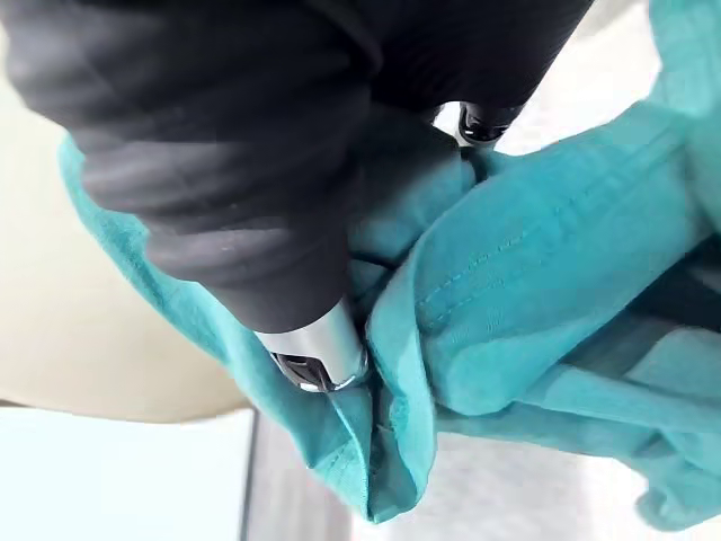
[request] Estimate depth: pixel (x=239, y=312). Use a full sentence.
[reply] From the look of it, pixel (x=239, y=312) is 6.8 cm from the camera.
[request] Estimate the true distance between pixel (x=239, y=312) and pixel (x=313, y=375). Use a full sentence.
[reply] The segment joining pixel (x=239, y=312) and pixel (x=313, y=375) has a length of 2.6 cm.
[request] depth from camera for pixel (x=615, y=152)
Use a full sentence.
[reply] Measured from the camera, pixel (x=615, y=152) is 7.6 cm away.
